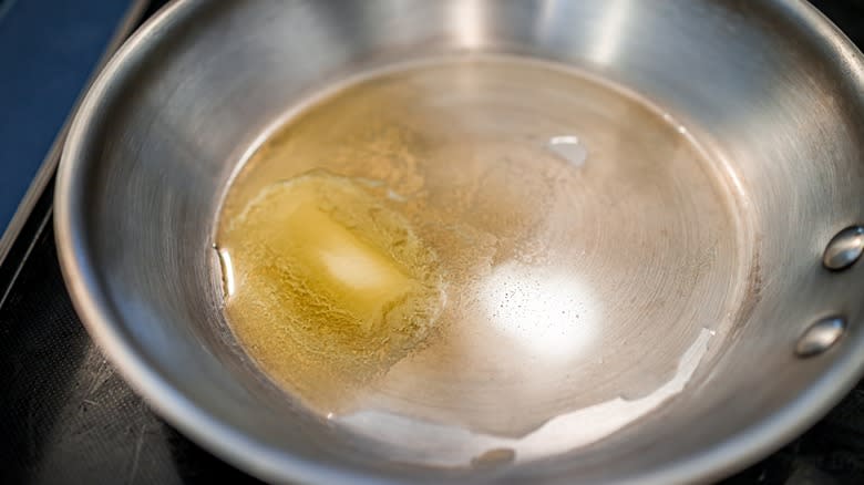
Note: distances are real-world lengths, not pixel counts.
dist pixel (13, 354) to pixel (747, 100) = 0.229 metres.
the pan interior z distance from camera = 0.328 metres.
dist the pan interior at (486, 264) to pixel (526, 245) = 0.014 metres.
